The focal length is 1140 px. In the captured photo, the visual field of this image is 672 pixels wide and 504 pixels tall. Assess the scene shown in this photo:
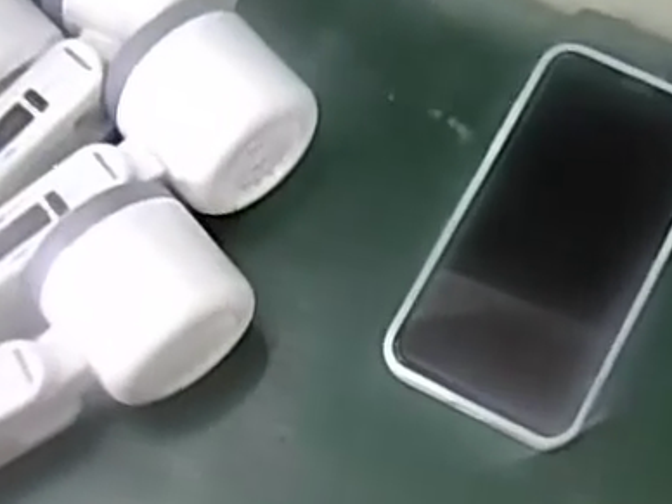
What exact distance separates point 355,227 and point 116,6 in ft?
0.369

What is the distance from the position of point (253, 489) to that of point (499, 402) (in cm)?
8.9

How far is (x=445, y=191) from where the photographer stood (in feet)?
1.381

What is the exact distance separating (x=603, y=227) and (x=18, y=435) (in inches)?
8.39

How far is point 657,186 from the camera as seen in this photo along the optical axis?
410mm

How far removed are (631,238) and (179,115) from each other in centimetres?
16.2

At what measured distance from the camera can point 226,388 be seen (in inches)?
15.41

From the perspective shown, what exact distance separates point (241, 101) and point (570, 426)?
6.06 inches

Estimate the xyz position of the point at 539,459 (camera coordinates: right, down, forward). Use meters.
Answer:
(0.069, 0.070, 0.379)

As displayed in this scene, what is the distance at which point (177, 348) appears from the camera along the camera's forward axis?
0.360m

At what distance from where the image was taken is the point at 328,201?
0.422 metres

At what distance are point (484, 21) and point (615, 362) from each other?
147 millimetres

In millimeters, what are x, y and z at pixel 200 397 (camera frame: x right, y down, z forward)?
(-47, 50, 389)

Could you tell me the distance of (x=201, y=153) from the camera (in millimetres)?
381

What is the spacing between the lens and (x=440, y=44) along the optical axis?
45.1cm

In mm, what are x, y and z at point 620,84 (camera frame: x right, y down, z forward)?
(105, -61, 426)

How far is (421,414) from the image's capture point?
1.264 ft

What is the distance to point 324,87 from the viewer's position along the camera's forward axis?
0.445 m
